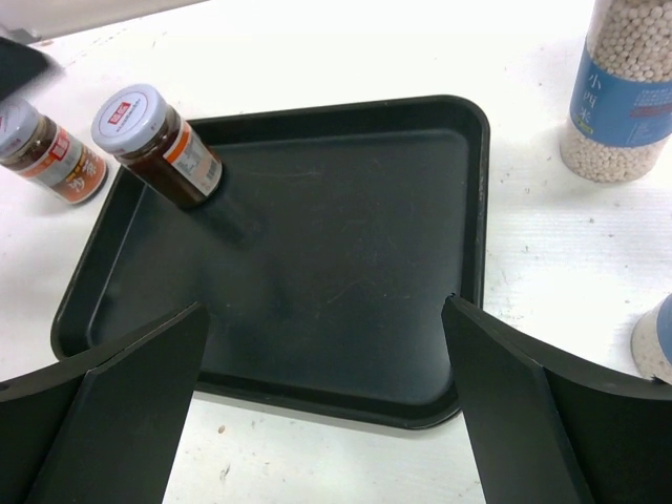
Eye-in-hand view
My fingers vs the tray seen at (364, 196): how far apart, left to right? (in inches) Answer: Around 1.1 inches to the right.
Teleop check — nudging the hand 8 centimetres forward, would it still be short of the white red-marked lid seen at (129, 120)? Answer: yes
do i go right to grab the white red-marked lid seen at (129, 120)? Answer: no
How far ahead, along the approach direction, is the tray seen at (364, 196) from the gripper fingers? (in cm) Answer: 16.5 centimetres or so.
